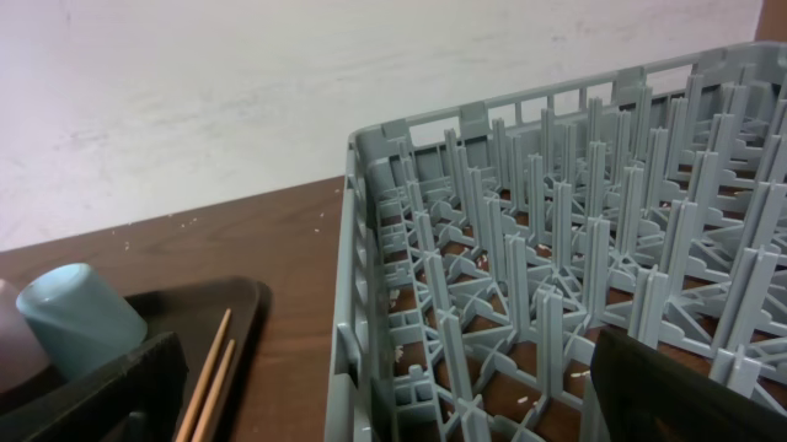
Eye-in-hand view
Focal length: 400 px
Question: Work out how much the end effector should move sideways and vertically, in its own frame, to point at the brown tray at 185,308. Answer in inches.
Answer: 8.3 in left, 7.1 in down.

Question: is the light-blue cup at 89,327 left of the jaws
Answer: Yes.

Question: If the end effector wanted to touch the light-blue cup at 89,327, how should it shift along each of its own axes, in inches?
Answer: 10.1 in left, 6.0 in down, 7.6 in forward.

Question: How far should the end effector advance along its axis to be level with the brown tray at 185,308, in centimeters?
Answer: Roughly 25.7 cm.

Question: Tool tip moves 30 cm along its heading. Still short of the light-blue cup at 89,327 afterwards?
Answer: No.

